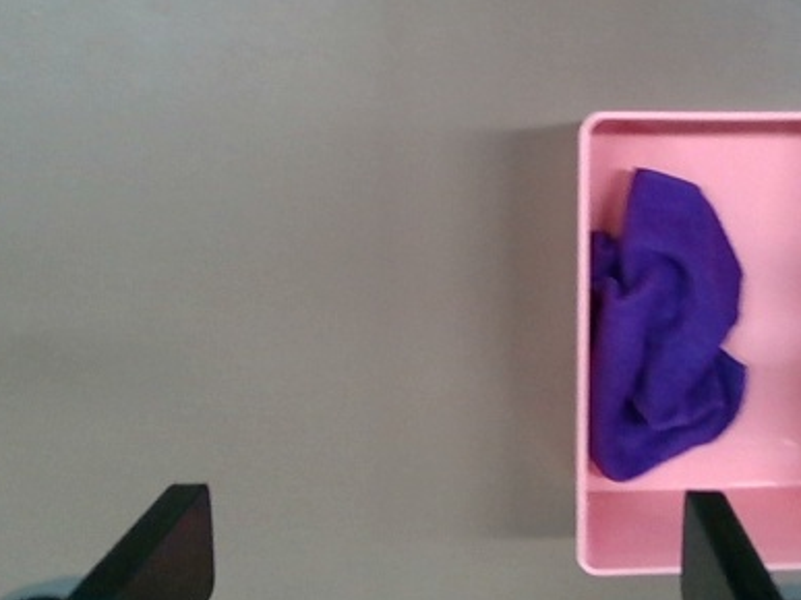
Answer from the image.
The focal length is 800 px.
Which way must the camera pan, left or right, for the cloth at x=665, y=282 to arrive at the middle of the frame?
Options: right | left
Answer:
right
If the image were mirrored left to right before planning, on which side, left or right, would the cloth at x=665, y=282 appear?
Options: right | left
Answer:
left
